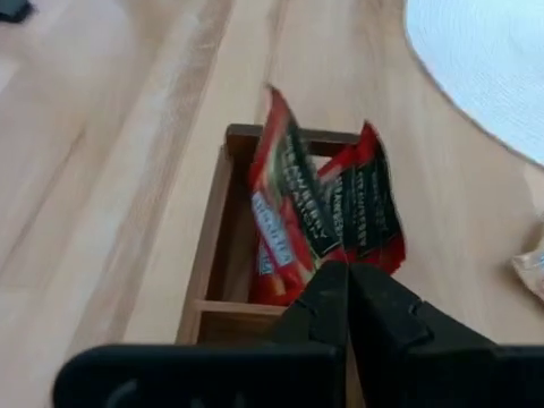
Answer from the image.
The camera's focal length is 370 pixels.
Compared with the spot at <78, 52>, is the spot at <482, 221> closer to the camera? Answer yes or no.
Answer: yes
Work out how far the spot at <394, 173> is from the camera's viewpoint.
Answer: Around 23.8 centimetres.
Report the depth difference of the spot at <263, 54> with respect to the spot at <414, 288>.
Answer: Close to 10.8 centimetres.
